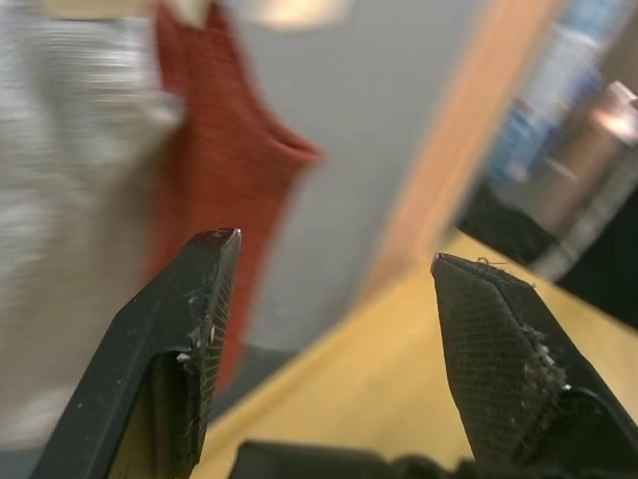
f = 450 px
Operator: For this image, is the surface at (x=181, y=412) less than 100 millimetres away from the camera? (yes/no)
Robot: yes
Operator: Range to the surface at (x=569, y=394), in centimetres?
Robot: 6.2 centimetres
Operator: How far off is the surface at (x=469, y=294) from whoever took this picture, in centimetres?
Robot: 8.8 centimetres
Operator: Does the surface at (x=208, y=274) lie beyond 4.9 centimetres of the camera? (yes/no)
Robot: yes
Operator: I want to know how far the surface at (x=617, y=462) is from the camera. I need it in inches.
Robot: 2.3 inches
